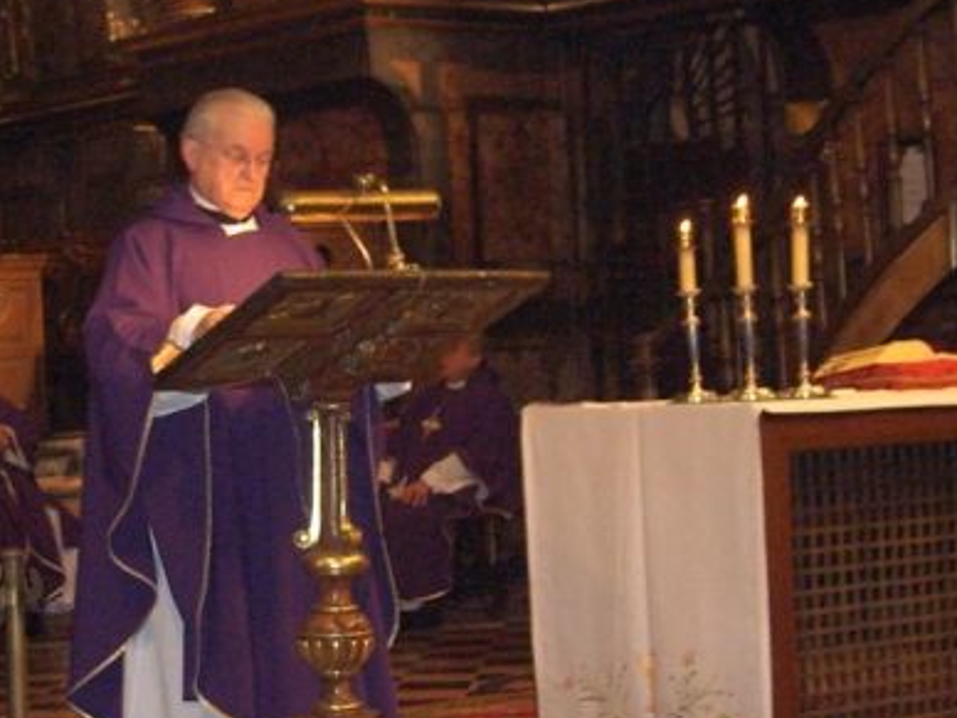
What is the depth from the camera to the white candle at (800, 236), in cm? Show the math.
Edges: (798, 194), (801, 290)
Real size across the line of sight ≈ 26.8 cm
Size in pixels = √((801 - 798)² + (290 - 194)²) = 96 px
Focal length ≈ 2990 px
Depth = focal length · real size / size in pixels = 2990 · 26.8 / 96 = 834.7 cm
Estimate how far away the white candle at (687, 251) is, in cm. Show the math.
Edges: (684, 216), (689, 296)
Real size across the line of sight ≈ 22.6 cm
Size in pixels = √((689 - 684)² + (296 - 216)²) = 80 px
Depth = focal length · real size / size in pixels = 2990 · 22.6 / 80 = 844.7 cm
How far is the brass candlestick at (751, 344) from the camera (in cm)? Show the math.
Edges: (752, 287), (755, 401)
Real size across the line of sight ≈ 32.4 cm
Size in pixels = √((755 - 752)² + (401 - 287)²) = 114 px
Depth = focal length · real size / size in pixels = 2990 · 32.4 / 114 = 849.8 cm
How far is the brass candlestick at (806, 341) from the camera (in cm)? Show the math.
Edges: (794, 287), (810, 398)
Real size across the line of sight ≈ 31.9 cm
Size in pixels = √((810 - 794)² + (398 - 287)²) = 112 px
Depth = focal length · real size / size in pixels = 2990 · 31.9 / 112 = 851.6 cm
